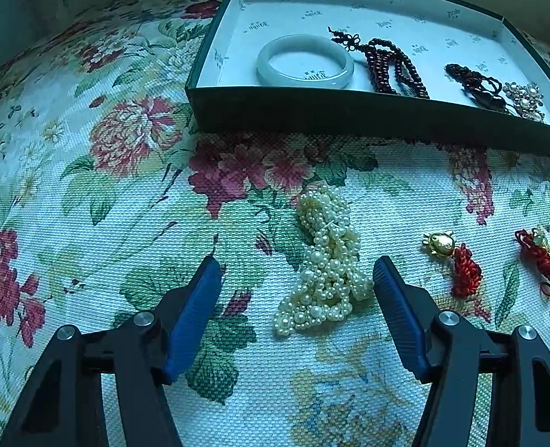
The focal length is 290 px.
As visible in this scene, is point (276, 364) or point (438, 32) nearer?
point (276, 364)

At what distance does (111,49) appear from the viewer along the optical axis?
0.21 m

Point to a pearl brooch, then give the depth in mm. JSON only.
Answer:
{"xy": [526, 99], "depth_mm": 166}

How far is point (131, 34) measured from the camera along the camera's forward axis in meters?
0.22

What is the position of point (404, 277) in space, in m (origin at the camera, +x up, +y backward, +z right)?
(-0.027, -0.126, 0.061)

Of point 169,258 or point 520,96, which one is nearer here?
point 169,258

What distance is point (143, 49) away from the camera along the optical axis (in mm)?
207

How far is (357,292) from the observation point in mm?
115

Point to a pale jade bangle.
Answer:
[305,63]

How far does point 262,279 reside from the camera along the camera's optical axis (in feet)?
0.42

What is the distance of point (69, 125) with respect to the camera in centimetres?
17.1

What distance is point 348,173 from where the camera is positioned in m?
0.15

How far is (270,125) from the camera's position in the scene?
155mm

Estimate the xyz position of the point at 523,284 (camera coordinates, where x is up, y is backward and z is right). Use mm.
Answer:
(-42, -118, 142)

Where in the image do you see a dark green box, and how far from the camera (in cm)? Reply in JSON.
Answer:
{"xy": [373, 118], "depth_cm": 14.3}

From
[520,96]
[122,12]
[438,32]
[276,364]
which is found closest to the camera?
[276,364]

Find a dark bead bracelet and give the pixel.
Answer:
[477, 85]

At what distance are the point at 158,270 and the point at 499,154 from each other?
22.8cm

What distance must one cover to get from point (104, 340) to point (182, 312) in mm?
29

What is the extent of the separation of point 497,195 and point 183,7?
390mm

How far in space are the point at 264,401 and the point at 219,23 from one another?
0.23 metres
